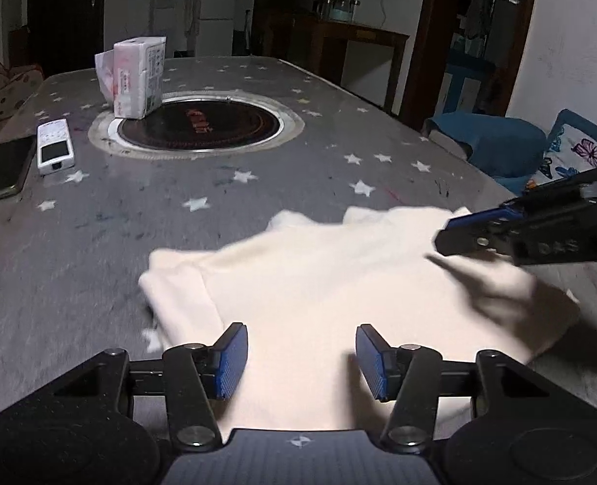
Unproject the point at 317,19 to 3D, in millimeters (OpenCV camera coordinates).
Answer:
(115, -1405, 1980)

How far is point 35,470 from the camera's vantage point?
0.125 ft

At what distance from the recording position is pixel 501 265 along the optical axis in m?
0.252

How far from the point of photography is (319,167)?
0.397 metres

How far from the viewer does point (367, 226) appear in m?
0.269

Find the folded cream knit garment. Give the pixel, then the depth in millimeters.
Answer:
[349, 291], 212 millimeters

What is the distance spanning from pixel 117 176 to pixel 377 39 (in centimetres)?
237.9

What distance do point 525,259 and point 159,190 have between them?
0.300 metres

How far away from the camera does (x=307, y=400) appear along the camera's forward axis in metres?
0.158

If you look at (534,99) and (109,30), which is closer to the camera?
(534,99)

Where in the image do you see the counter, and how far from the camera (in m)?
(251, 193), 0.334 m

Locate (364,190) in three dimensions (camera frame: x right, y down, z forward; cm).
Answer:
(6.8, -5.3, 36.6)

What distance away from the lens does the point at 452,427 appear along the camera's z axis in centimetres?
16.4

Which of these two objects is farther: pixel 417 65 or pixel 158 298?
pixel 417 65

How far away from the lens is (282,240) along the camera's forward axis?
0.241m

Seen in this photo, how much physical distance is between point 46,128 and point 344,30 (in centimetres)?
214.2

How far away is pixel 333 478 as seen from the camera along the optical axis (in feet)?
0.161

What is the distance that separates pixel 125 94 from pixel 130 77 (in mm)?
28

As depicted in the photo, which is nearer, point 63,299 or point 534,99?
point 63,299
